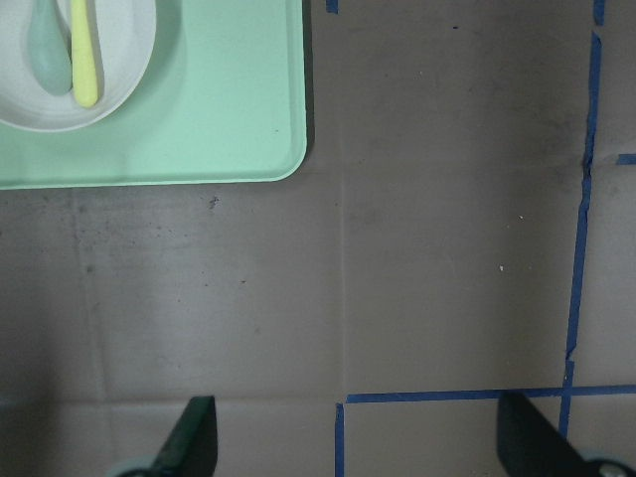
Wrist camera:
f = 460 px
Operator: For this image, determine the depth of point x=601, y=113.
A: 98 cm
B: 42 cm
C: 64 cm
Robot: B
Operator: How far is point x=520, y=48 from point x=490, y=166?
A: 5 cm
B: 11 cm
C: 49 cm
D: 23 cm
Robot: B
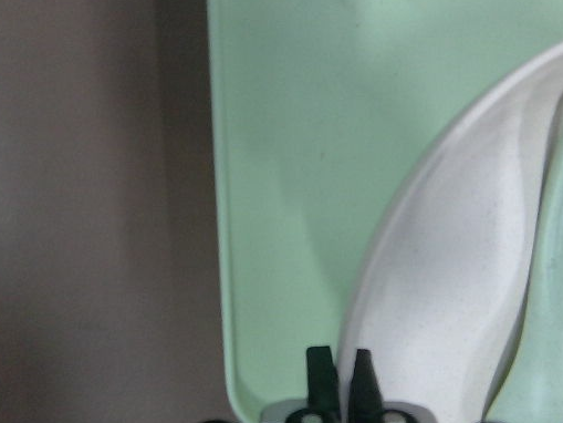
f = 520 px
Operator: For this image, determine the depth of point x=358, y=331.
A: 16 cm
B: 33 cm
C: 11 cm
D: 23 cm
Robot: A
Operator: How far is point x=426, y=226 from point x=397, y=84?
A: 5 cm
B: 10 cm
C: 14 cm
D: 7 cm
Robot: B
